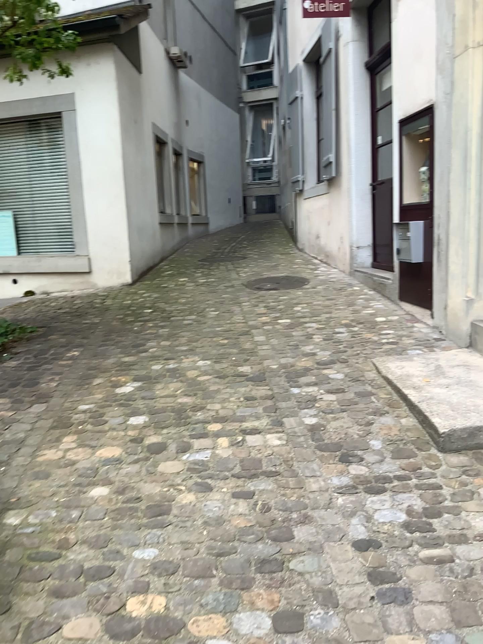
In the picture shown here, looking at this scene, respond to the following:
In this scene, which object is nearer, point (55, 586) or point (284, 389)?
point (55, 586)

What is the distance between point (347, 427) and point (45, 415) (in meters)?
1.67

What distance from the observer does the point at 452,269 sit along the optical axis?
12.5 ft

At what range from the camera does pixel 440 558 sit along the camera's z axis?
73.4 inches

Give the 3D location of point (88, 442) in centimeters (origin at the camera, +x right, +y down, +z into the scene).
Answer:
(-76, 64, 268)

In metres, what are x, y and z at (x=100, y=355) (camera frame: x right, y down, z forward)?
(-1.03, 0.29, 3.97)

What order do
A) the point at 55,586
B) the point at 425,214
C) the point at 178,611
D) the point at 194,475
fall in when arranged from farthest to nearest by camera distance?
1. the point at 425,214
2. the point at 194,475
3. the point at 55,586
4. the point at 178,611

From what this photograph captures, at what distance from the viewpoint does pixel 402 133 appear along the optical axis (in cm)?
447

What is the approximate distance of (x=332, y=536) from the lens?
1.99m

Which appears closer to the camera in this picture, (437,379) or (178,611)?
(178,611)

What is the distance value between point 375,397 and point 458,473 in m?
0.77

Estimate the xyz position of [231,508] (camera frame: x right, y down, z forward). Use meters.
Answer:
(-0.04, 0.77, 2.15)

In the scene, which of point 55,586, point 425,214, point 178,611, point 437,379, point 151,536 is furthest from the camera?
point 425,214

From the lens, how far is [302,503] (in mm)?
2170

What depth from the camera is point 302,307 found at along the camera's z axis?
4902 mm

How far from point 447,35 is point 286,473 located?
2.99m

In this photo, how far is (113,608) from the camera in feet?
5.57

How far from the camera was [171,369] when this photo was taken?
11.8ft

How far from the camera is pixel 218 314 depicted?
4.84 m

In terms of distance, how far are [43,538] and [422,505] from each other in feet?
4.79

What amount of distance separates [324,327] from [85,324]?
2094 millimetres

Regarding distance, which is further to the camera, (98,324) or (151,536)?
(98,324)

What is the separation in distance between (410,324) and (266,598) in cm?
284
